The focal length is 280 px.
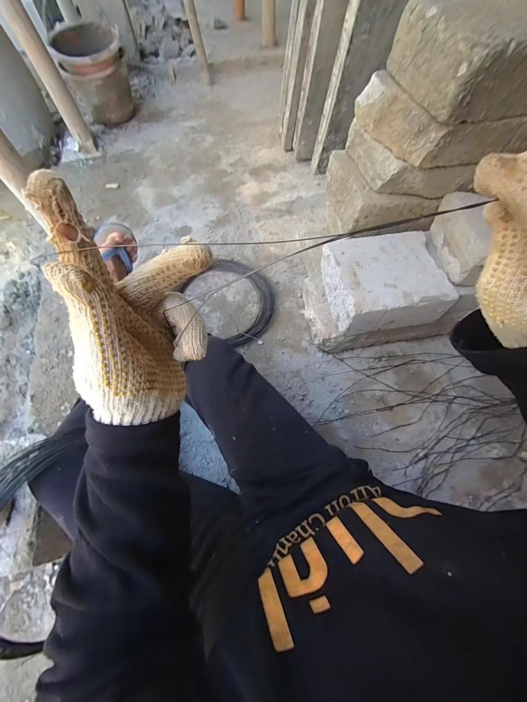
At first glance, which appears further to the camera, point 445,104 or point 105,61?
point 105,61

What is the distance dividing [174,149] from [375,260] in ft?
3.385

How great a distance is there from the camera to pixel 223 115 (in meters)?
1.261

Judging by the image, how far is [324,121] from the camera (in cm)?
92.5

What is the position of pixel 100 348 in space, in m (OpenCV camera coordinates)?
(-0.091, -0.001, 0.157)

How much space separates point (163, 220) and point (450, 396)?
102.1cm

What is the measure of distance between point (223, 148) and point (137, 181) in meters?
0.381

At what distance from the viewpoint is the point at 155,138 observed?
1183mm

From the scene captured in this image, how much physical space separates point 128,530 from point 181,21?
2.291 metres

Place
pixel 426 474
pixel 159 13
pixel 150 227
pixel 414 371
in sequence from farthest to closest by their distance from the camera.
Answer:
pixel 159 13 → pixel 150 227 → pixel 414 371 → pixel 426 474

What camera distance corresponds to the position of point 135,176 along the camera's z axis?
42.25 inches

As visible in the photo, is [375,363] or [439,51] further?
[375,363]

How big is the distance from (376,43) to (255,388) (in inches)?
38.88

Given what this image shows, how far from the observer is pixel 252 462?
43.6cm

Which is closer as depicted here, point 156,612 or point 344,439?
point 156,612

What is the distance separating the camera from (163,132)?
1204 millimetres

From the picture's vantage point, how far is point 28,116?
1038mm

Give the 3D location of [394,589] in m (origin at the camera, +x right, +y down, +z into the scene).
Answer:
(0.094, 0.171, 0.200)

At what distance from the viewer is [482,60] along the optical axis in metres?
0.399

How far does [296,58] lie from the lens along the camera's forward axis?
889mm

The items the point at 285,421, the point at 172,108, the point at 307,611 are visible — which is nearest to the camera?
the point at 307,611

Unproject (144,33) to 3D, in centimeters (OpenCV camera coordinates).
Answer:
(-59.7, -158.9, 139.9)

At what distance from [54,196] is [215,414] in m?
0.376
